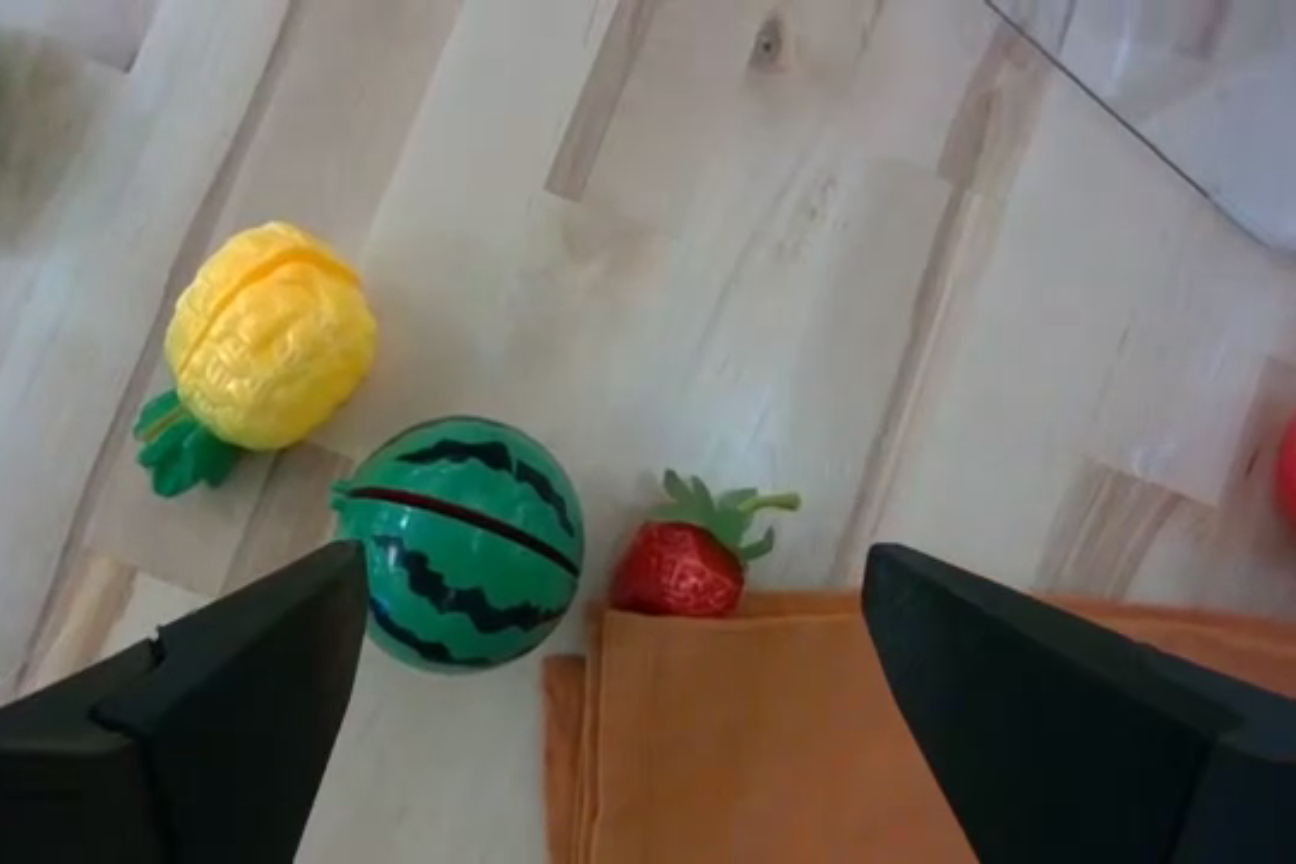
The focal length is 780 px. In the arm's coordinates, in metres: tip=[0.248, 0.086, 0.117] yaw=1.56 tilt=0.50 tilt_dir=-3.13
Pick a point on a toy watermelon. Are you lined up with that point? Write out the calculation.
Toy watermelon: at (459, 505)
Spot straight below the gripper: (592, 565)
Error right in the image ≈ -0.031 m
Error up in the image ≈ 0.015 m
Image right, in the arm's axes = (cos(yaw), sin(yaw)) = (cos(1.56), sin(1.56)) = (0.011, 1.000)
Image up, in the arm's axes = (-sin(yaw), cos(yaw)) = (-1.000, 0.011)
Move = error right · image right + error up · image up = -0.031 · (0.011, 1.000) + 0.015 · (-1.000, 0.011) = (-0.015, -0.031) m
Target = tip + move = (0.248, 0.086) + (-0.015, -0.031) = (0.233, 0.055) m
Distance to move = √((-0.015)² + (-0.031)²) = 0.034 m
Lined up (within 0.02 m)? 0.034 ≥ 0.02, so no
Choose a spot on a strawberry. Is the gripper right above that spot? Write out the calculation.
Strawberry: at (678, 577)
Spot straight below the gripper: (592, 565)
Error right in the image ≈ 0.021 m
Error up in the image ≈ -0.003 m
Image right, in the arm's axes = (cos(yaw), sin(yaw)) = (cos(1.56), sin(1.56)) = (0.011, 1.000)
Image up, in the arm's axes = (-sin(yaw), cos(yaw)) = (-1.000, 0.011)
Move = error right · image right + error up · image up = 0.021 · (0.011, 1.000) + (-0.003) · (-1.000, 0.011) = (0.003, 0.021) m
Target = tip + move = (0.248, 0.086) + (0.003, 0.021) = (0.251, 0.107) m
Distance to move = √(0.003² + 0.021²) = 0.021 m
Lined up (within 0.02 m)? 0.021 ≥ 0.02, so no
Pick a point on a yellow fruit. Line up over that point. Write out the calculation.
Yellow fruit: at (272, 327)
Spot straight below the gripper: (592, 565)
Error right in the image ≈ -0.078 m
Error up in the image ≈ 0.058 m
Image right, in the arm's axes = (cos(yaw), sin(yaw)) = (cos(1.56), sin(1.56)) = (0.011, 1.000)
Image up, in the arm's axes = (-sin(yaw), cos(yaw)) = (-1.000, 0.011)
Move = error right · image right + error up · image up = -0.078 · (0.011, 1.000) + 0.058 · (-1.000, 0.011) = (-0.059, -0.077) m
Target = tip + move = (0.248, 0.086) + (-0.059, -0.077) = (0.189, 0.009) m
Distance to move = √((-0.059)² + (-0.077)²) = 0.097 m
Already lined up (within 0.02 m)? 0.097 ≥ 0.02, so no
